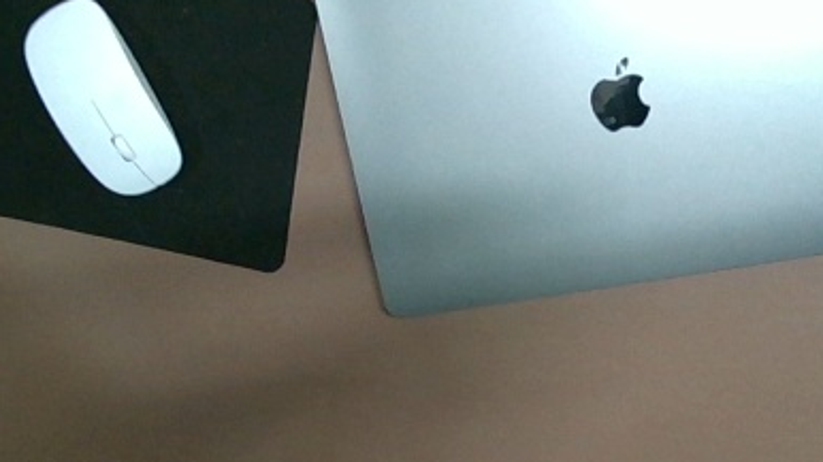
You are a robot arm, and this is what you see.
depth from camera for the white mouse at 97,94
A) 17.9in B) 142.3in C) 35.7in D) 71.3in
A) 17.9in
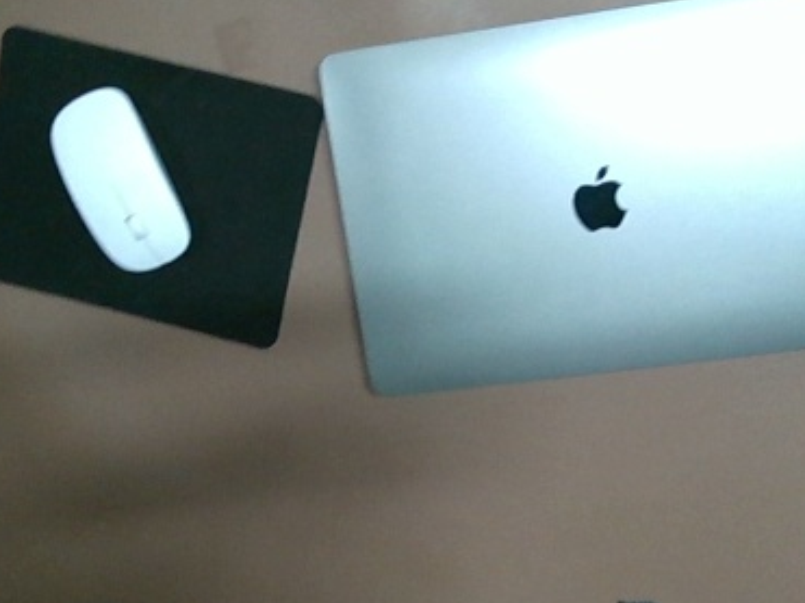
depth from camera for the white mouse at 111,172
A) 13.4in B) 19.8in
B) 19.8in
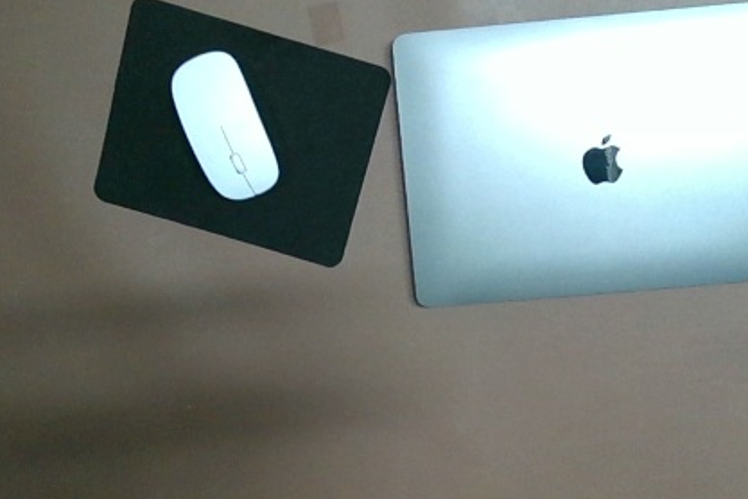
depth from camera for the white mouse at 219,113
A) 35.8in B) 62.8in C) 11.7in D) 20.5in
D) 20.5in
